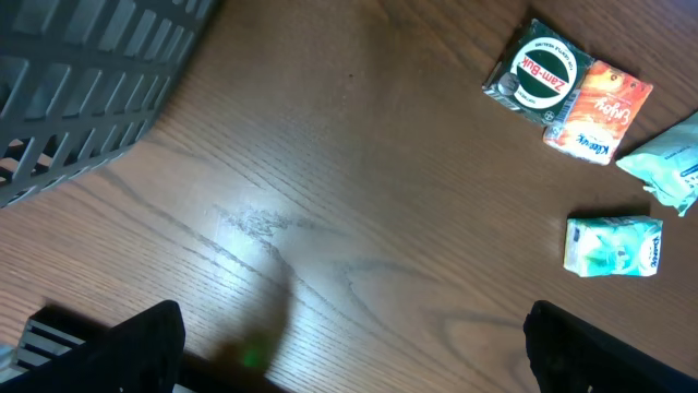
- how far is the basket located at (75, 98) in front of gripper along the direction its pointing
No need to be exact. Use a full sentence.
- The forward offset of the basket located at (75, 98) from the gripper's fingertips along the tool axis is 11 cm.
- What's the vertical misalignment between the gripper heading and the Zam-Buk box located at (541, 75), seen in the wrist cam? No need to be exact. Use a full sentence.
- In the wrist camera image, the vertical offset of the Zam-Buk box located at (541, 75) from the gripper's pointing line is 3 cm up.
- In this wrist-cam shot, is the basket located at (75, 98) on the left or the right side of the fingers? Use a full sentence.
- To bring the tool in line with the basket located at (75, 98), nudge it left.
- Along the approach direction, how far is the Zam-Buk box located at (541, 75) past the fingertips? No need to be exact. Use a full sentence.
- The fingertips would come level with the Zam-Buk box located at (541, 75) after a forward move of 23 cm.
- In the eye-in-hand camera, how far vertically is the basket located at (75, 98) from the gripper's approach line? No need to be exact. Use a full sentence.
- In gripper coordinates, the vertical delta from the gripper's pointing axis to the basket located at (75, 98) is 4 cm up.
